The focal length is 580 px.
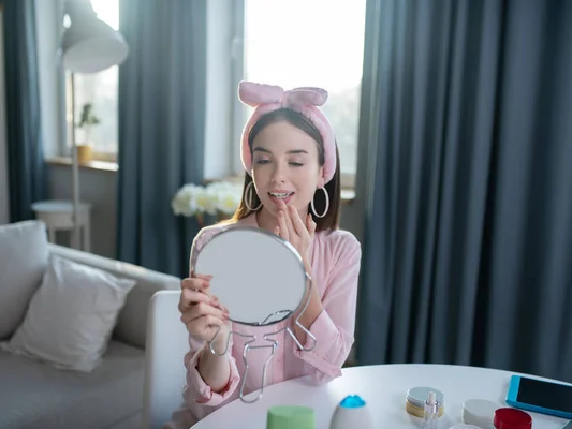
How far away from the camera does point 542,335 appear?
79.9 inches

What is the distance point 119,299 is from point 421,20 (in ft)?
4.86

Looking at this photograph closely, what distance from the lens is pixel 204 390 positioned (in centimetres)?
102

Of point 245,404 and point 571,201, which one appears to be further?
point 571,201

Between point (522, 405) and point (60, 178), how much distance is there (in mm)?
3690

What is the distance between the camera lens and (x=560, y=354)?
2.04 meters

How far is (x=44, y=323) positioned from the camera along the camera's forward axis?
1.95 meters

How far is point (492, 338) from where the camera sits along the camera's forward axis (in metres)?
2.13

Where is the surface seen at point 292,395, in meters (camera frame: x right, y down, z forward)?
(0.01, 0.34, 1.09)

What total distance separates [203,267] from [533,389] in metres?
0.72

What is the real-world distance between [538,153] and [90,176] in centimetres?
283

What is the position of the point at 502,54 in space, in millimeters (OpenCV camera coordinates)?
(766, -567, 2036)

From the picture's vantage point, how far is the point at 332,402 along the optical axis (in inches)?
42.1

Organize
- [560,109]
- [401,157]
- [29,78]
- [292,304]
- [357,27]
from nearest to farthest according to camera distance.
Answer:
[292,304], [560,109], [401,157], [357,27], [29,78]

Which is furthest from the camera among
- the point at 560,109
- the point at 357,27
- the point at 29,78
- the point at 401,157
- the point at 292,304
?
the point at 29,78

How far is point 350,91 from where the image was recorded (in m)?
2.81

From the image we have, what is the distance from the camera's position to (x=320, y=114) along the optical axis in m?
1.06

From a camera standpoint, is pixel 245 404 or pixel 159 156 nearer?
pixel 245 404

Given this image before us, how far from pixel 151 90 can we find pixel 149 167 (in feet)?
1.37

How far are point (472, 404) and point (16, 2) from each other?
13.0 ft

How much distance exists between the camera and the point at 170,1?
2.96 metres

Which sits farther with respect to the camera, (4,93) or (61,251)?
(4,93)

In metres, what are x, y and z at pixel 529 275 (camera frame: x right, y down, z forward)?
(0.88, 0.22, 2.08)
